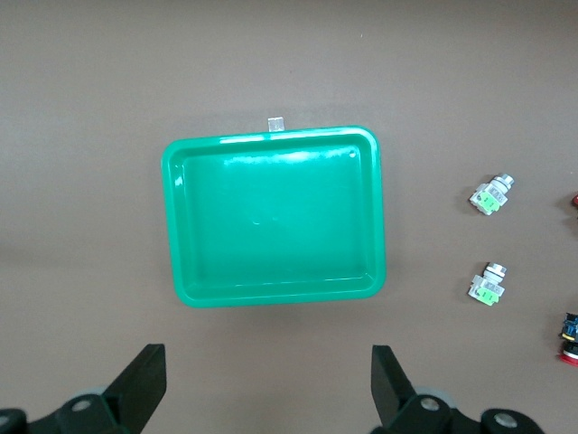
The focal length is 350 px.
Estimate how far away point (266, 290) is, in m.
0.566
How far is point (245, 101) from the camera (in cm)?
54.3
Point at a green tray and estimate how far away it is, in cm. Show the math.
Position in the image: (275, 212)
Opposite edges: (168, 226), (382, 210)
Size in pixels = sqrt((382 - 168)^2 + (226 - 210)^2) = 215 px
Real size ≈ 32.9 cm
Depth = focal length * real size / size in pixels = 350 * 32.9 / 215 = 53.6 cm
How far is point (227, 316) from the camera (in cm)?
59.4
